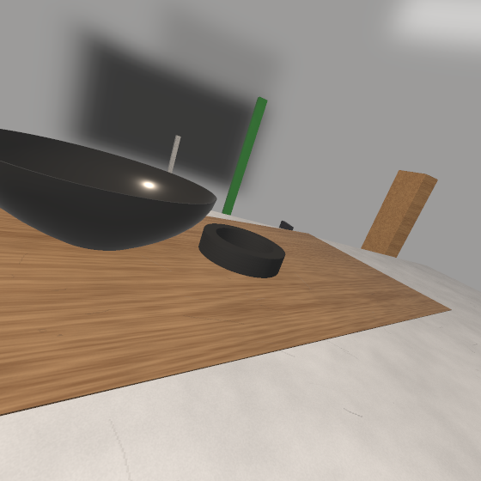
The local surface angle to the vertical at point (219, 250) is 0°.
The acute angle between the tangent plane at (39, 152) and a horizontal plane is 65°.
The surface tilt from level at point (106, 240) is 40°.
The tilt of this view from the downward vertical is 74°.
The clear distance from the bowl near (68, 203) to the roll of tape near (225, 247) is 2 cm.
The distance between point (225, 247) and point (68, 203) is 15 cm.
